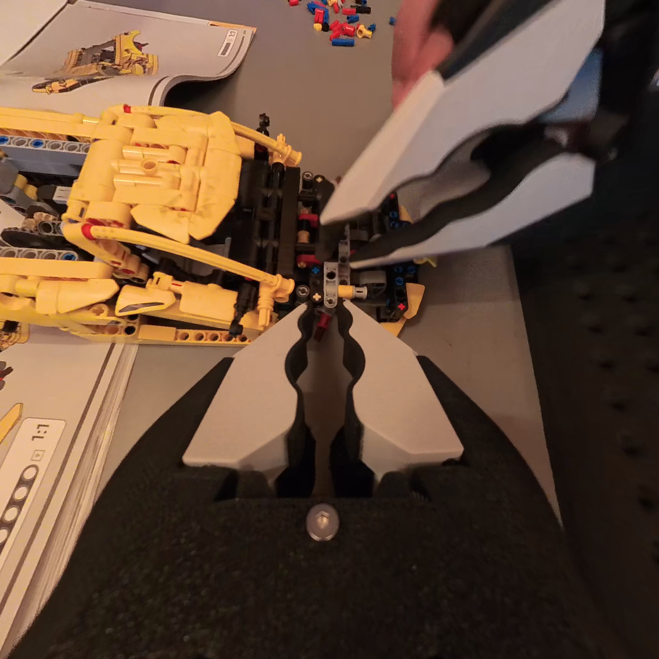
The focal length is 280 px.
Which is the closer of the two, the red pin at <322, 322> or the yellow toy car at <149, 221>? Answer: Pretty sure it's the yellow toy car.
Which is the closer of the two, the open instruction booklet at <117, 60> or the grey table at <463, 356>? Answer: Pretty sure it's the grey table.
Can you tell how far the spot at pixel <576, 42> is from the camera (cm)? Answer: The depth is 7.9 cm.
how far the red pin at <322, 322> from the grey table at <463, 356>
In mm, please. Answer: Approximately 91 mm.
